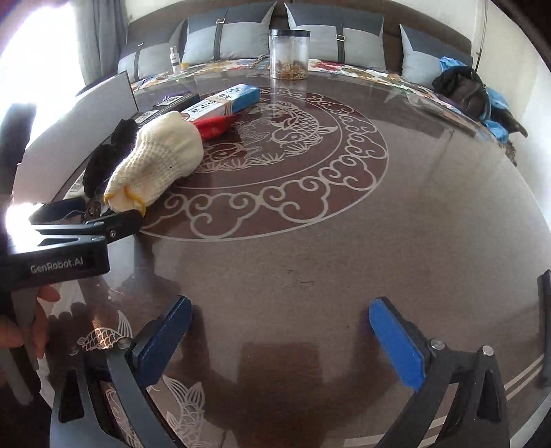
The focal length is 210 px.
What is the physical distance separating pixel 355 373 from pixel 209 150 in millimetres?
226

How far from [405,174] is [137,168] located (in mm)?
242

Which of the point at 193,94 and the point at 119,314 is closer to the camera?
the point at 119,314

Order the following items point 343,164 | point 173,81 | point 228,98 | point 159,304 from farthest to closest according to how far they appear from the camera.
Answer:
point 173,81, point 228,98, point 343,164, point 159,304

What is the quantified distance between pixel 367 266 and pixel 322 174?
89 millimetres

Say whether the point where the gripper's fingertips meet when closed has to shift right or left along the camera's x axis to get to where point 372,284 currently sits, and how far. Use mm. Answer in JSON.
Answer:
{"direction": "right", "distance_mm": 57}

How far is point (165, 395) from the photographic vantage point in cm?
8.2

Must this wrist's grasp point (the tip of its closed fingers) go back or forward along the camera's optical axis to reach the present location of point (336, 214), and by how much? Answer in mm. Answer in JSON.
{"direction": "forward", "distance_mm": 22}

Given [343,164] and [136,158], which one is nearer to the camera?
[136,158]

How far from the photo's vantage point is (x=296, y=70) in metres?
0.342

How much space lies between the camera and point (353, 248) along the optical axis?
13.5cm

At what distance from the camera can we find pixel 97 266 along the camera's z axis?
8.1 centimetres

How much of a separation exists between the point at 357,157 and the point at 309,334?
17.0cm

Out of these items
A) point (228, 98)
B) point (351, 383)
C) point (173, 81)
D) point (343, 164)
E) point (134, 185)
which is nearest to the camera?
point (351, 383)

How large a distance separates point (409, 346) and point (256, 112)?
0.965 ft

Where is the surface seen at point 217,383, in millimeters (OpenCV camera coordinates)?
(-33, 78, 89)

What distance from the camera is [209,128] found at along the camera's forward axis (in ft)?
0.639

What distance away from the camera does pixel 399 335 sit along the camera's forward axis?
75 mm

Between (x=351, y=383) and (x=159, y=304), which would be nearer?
(x=351, y=383)

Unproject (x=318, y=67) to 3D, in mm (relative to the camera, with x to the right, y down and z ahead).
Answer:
(175, -749, 705)

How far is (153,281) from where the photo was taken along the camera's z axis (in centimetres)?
12.1

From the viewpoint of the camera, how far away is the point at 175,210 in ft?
0.506

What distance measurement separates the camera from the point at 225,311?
11.3 centimetres

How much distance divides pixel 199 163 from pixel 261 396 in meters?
0.182

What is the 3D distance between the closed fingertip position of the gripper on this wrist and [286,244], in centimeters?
3.2

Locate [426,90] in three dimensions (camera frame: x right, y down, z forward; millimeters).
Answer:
(823, -818, 747)

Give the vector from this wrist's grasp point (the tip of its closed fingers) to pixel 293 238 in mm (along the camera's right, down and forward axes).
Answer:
(8, -35, 10)
